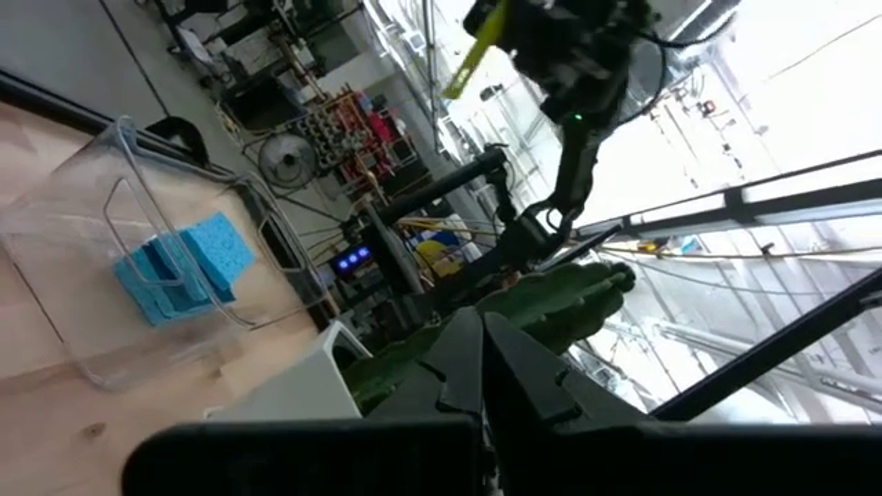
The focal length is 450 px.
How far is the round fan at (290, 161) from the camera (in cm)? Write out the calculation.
Physical size ≈ 37.8 cm
Edges: (258, 161), (314, 161)
Apparent size = 314 - 258 = 56 px
Distance from the camera = focal length * physical size / apparent size = 450 * 37.8 / 56 = 303.8 cm
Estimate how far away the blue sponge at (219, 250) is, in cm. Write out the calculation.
Physical size ≈ 6.0 cm
Edges: (199, 222), (238, 276)
Apparent size = sqrt((238 - 199)^2 + (276 - 222)^2) = 67 px
Distance from the camera = focal length * physical size / apparent size = 450 * 6.0 / 67 = 40.3 cm
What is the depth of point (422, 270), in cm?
124.4
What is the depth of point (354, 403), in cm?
32.4
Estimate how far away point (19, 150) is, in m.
0.349
